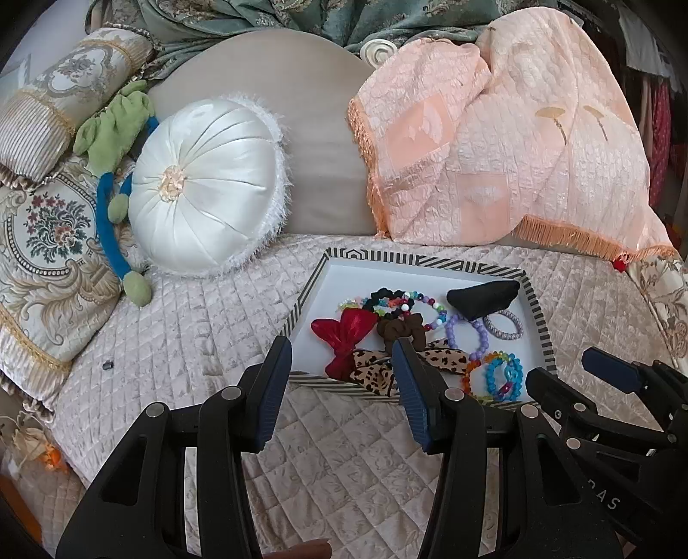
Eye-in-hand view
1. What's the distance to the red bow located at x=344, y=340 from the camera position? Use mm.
299 mm
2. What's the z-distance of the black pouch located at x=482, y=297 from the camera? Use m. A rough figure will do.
0.32 m
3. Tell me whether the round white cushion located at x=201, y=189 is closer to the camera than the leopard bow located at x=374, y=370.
no
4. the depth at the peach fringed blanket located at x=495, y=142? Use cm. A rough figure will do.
38 cm
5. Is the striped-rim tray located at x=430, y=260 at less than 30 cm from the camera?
no
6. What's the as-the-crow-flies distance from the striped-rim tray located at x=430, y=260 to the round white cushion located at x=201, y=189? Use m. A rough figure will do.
0.40 m
